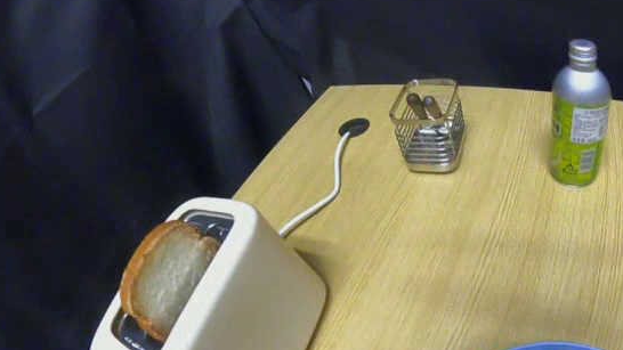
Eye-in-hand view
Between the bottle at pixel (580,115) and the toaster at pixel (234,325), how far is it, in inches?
15.0

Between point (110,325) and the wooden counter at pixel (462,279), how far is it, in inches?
13.8

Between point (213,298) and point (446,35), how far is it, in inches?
27.2

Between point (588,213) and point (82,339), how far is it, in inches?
39.7

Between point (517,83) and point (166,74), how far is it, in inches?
30.8

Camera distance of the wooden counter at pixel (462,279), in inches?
13.6

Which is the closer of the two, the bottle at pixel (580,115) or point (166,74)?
bottle at pixel (580,115)

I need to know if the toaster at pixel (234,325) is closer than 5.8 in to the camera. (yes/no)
No

